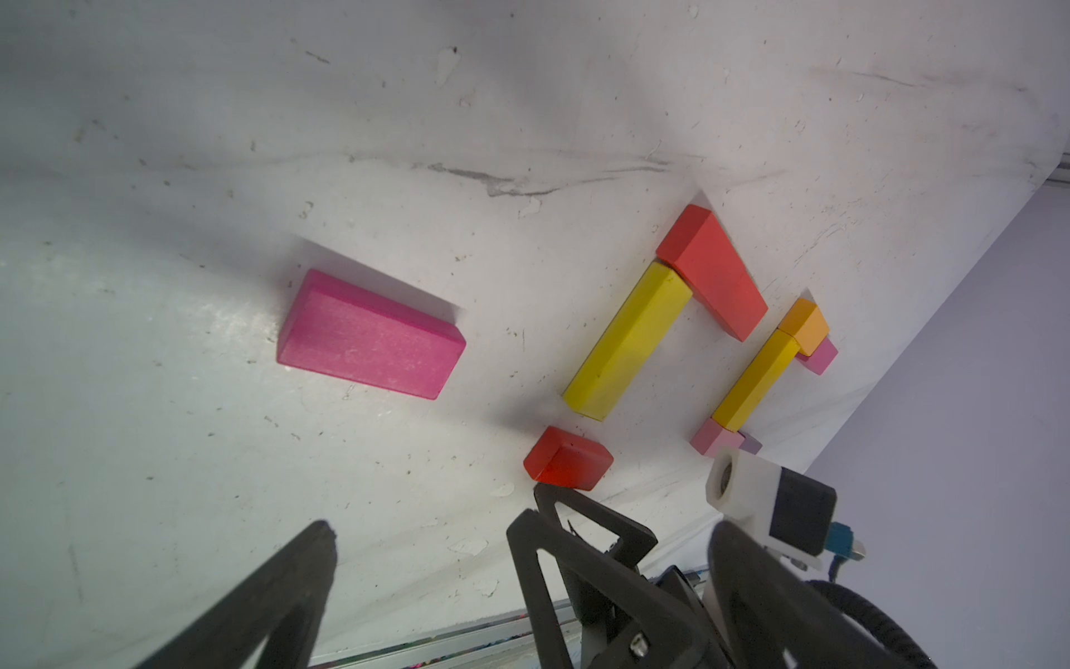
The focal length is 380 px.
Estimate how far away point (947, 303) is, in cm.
58.7
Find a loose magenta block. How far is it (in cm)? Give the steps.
Location: (370, 335)
Edges: (289, 313), (449, 376)
Apparent size = √((449 − 289)² + (376 − 313)²) = 172 px
Actual size ≈ 6.0 cm
Distance = focal length × actual size ÷ apparent size = 380 × 6.0 ÷ 172 = 13.3 cm
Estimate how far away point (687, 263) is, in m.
0.198
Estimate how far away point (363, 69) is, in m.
0.110
